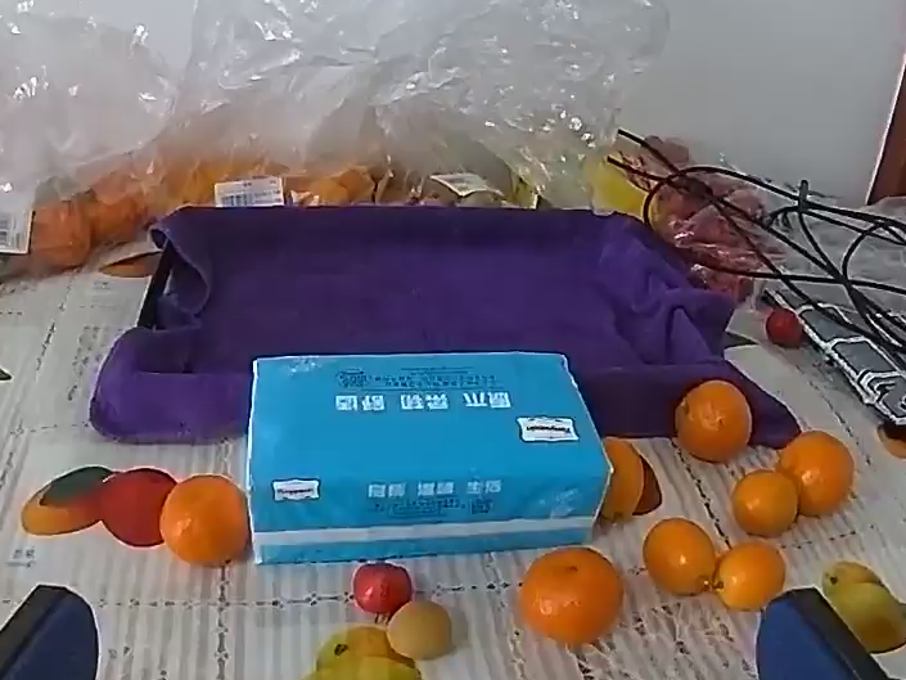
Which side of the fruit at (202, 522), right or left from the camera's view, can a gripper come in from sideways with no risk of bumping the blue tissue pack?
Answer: Left.
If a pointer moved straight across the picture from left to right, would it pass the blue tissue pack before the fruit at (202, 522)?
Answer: No.
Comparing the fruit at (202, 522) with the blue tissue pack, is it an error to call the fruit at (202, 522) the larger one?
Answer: Yes.
